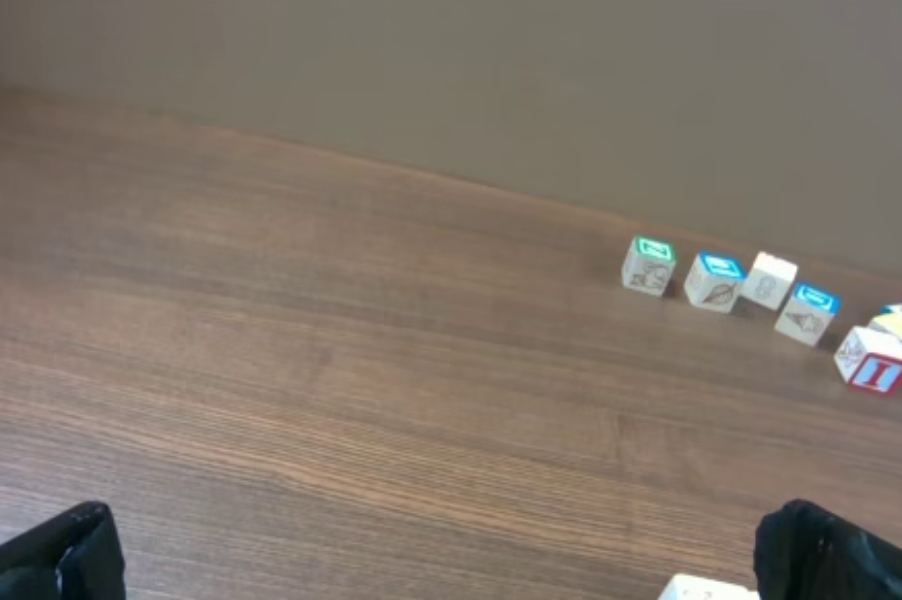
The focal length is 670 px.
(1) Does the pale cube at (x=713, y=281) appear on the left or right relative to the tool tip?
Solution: right
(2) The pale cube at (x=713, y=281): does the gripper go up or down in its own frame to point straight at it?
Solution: down
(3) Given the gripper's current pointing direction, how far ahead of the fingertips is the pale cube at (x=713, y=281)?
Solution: 14.7 in
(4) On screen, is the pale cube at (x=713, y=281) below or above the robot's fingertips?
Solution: above
